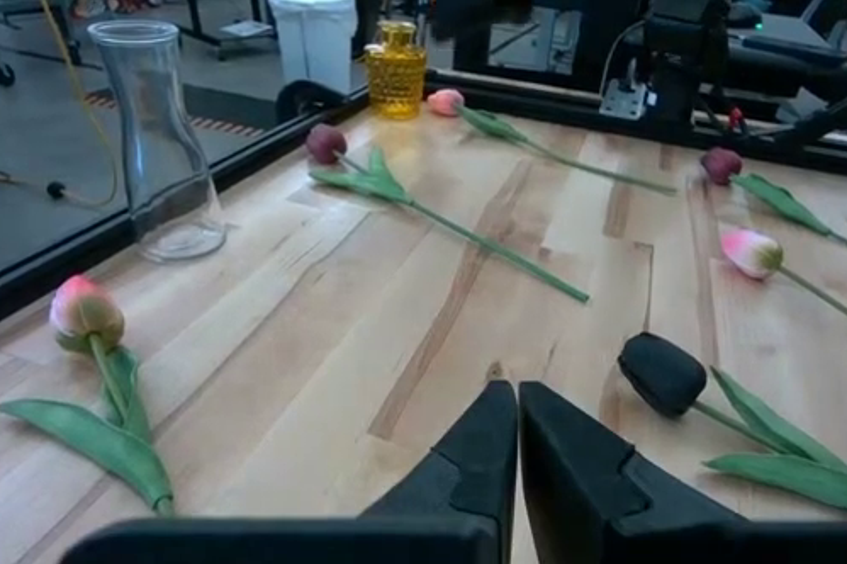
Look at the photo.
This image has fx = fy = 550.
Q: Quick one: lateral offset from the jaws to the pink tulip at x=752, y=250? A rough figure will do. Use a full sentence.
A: Centering the tool tip on the pink tulip at x=752, y=250 calls for a sideways translation of 20cm right.
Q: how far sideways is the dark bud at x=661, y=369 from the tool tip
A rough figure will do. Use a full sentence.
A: To line the gripper up with the dark bud at x=661, y=369, it needs to move 9cm right.
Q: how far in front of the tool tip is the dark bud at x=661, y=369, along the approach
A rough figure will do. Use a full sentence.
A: Ignoring sideways offset, the dark bud at x=661, y=369 is ahead of the fingertips along the tool axis by 16cm.
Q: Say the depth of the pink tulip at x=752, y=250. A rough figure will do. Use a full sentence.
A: The pink tulip at x=752, y=250 appears at a camera distance of 41cm.
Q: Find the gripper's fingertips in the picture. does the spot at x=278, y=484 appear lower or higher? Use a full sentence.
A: In the picture, the spot at x=278, y=484 appears lower than the gripper's fingertips.
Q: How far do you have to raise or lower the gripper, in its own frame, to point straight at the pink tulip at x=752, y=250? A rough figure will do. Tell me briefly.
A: It's 4cm down in the gripper's frame.
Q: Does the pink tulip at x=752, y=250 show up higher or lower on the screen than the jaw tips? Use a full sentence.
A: The pink tulip at x=752, y=250 is higher in the frame.
